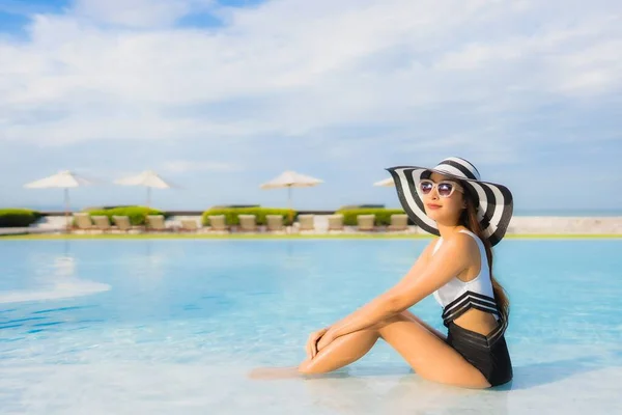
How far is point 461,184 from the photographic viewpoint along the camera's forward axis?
3719 mm

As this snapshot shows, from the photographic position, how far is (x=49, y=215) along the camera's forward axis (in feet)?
89.7

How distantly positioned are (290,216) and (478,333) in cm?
2120

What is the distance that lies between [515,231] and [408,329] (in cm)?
2017

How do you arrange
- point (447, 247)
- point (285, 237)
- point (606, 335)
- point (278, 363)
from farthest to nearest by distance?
1. point (285, 237)
2. point (606, 335)
3. point (278, 363)
4. point (447, 247)

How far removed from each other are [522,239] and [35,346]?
1776 centimetres

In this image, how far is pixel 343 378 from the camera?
14.9 ft

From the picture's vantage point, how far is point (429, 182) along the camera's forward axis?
147 inches

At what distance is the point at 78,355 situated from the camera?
5961mm

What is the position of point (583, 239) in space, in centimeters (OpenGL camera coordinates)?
(853, -99, -2088)

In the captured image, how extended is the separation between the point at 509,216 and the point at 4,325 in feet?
19.6

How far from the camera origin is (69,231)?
80.7 ft

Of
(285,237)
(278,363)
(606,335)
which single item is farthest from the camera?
(285,237)

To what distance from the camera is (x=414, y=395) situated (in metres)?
4.09

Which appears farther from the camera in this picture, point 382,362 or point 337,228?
point 337,228

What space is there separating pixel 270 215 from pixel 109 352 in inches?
726

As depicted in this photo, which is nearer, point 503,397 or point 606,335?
point 503,397

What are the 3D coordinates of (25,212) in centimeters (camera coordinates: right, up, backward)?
(-1091, -18, -2545)

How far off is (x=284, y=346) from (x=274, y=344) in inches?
4.3

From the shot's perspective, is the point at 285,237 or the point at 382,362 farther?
the point at 285,237

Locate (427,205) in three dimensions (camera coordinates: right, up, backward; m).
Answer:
(0.65, 0.01, -3.73)

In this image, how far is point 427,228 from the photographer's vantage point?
4.19 metres

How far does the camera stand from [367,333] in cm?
383
